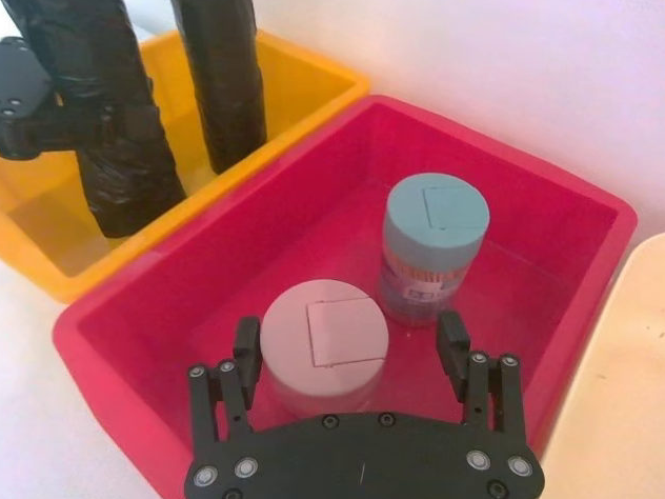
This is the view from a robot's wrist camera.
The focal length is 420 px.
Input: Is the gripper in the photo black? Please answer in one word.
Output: Yes
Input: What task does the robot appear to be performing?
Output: The gripper appears to be about to pick up a lidded container from a bin.
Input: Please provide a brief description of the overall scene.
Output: A black two-fingered gripper is positioned over a red bin that holds two lidded containers, one with a pale pink lid and the other with a blue-grey lid. Beside it is a yellow-orange bin with two black-wrapped, column-like objects standing in it. Part of a pale orange item is visible at the right, and the background is white.
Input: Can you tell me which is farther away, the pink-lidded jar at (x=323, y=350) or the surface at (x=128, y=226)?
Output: In this photo, of the pink-lidded jar at (x=323, y=350) and the surface at (x=128, y=226), the more distant one is the surface at (x=128, y=226).
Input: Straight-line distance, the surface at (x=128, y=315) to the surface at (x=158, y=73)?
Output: A string stretched from the surface at (x=128, y=315) to the surface at (x=158, y=73) would measure 23.6 cm.
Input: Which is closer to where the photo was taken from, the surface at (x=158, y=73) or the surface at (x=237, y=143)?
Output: Between the surface at (x=158, y=73) and the surface at (x=237, y=143), the one closer to the camera is the surface at (x=237, y=143).
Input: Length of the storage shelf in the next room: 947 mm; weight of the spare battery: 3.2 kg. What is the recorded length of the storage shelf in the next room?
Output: The storage shelf in the next room is recorded as 947 mm long.
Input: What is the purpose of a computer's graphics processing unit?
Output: A graphics processing unit performs many calculations in parallel, chiefly to render images and video.
